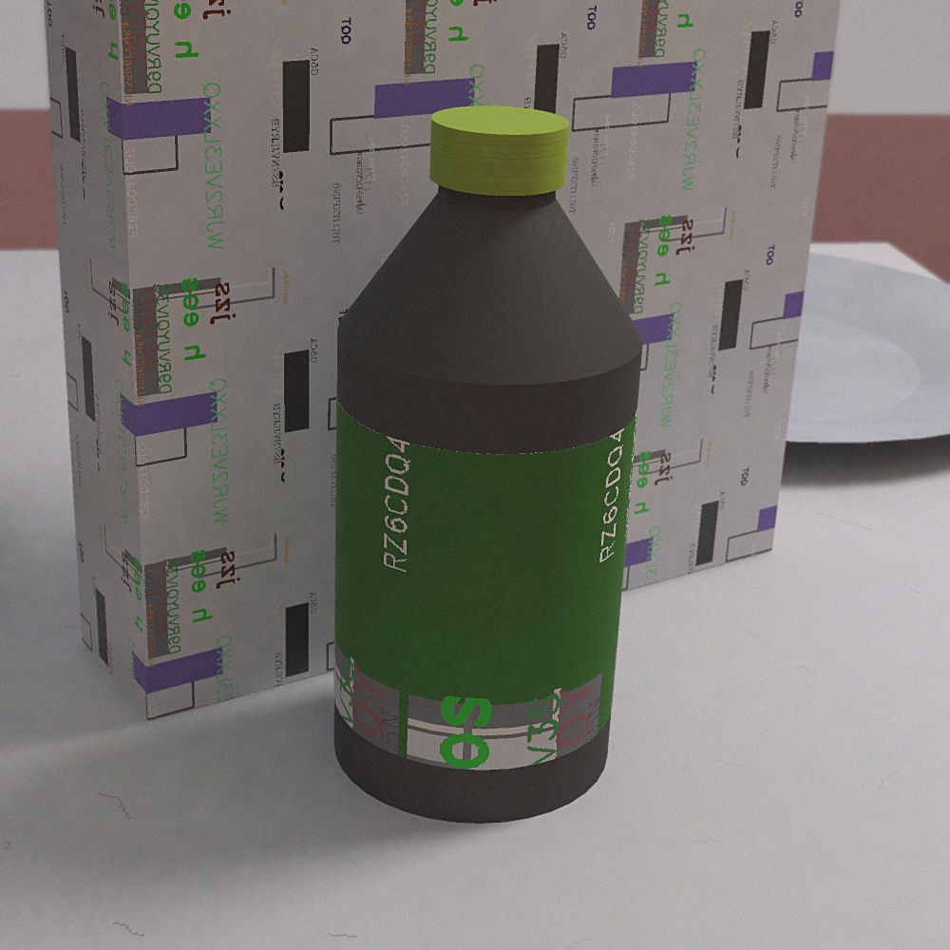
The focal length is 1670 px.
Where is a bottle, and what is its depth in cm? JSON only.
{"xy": [483, 490], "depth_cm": 35.9}
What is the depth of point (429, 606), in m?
0.372
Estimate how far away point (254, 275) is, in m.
0.397
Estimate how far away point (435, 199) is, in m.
0.367
